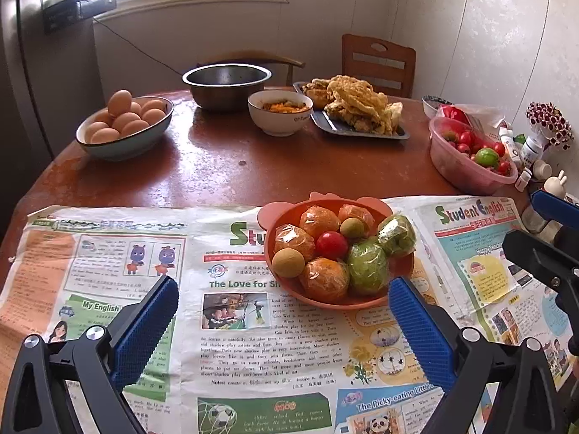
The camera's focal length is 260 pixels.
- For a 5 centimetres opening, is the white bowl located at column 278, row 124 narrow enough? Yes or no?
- No
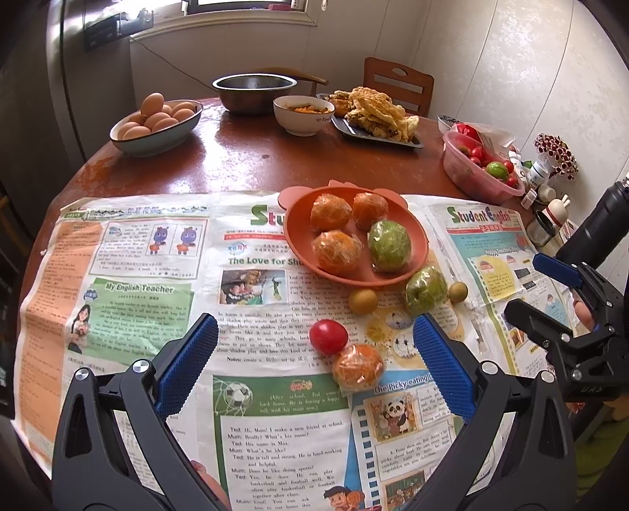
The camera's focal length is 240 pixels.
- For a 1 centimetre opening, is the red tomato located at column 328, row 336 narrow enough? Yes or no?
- No
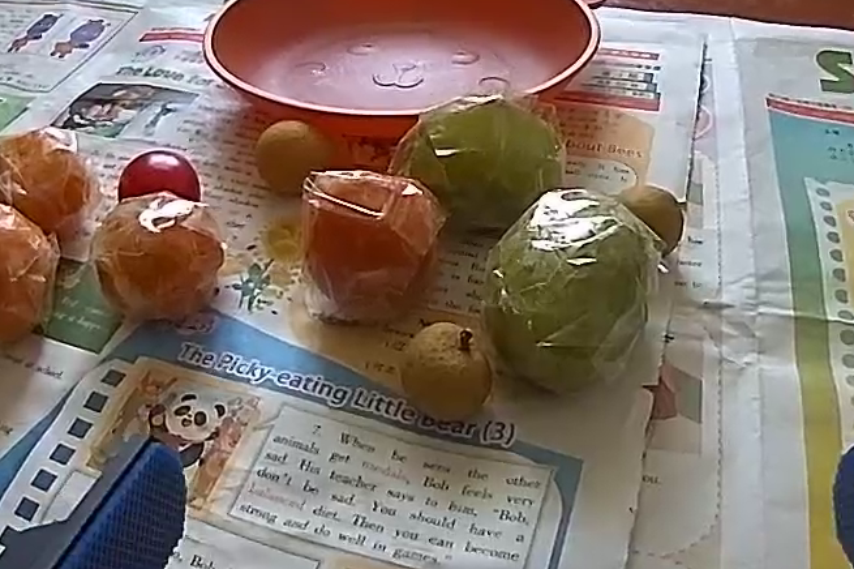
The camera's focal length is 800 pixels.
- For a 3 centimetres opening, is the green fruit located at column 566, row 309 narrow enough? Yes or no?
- No
